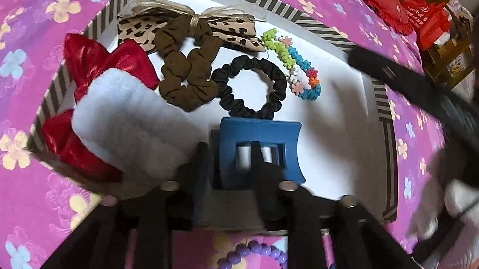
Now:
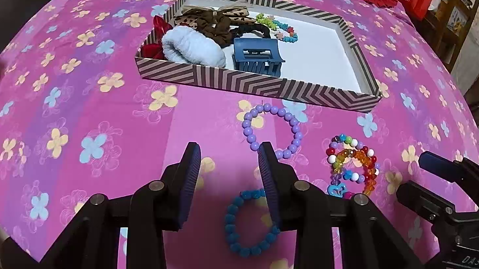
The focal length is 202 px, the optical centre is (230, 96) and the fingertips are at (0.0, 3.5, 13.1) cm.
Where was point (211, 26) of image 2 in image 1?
[182, 53]
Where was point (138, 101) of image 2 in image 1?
[53, 208]
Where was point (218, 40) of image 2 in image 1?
[189, 96]
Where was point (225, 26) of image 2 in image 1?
[208, 65]
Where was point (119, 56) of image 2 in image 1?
[26, 88]
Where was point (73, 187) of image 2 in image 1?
out of view
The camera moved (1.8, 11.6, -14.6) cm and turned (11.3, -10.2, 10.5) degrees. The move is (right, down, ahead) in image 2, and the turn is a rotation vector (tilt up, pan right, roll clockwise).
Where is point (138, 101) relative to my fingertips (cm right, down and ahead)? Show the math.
Match in image 1: (53, 208)
Lens distortion: too large to triangulate
Estimated depth: about 23.3 cm
Right of the camera: about -11.4 cm
Down from the camera: about 0.6 cm
Offset = (right, down, depth) - fingertips = (-11.4, 0.6, 23.3) - (0.0, 3.5, 13.1) = (-11.4, -2.9, 10.2) cm
Is that point where the fingertips would close? no
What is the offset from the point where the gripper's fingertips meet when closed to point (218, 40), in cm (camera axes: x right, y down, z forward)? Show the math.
Match in image 1: (189, 96)
Lens distortion: small
With the camera's turn undone = (189, 96) rotated by (-11.3, 10.2, -10.5) degrees = (229, 140)
Parallax in y = 140 - 40 = 100 px
Pixels from centre = 140 - 96 = 44 px
Depth = (focal length * move down - pixels from centre * move ahead) / parallax = (202 * 11.6 - 44 * (-14.6)) / 100 = (2343.2 - (-642.4)) / 100 = 2985.6 / 100 = 29.9 cm
Right of the camera: about -1.8 cm
Down from the camera: about -8.5 cm
Offset = (right, down, depth) - fingertips = (-1.8, -8.5, 29.9) - (0.0, 3.5, 13.1) = (-1.8, -12.0, 16.8) cm
Is that point where the fingertips would close? no
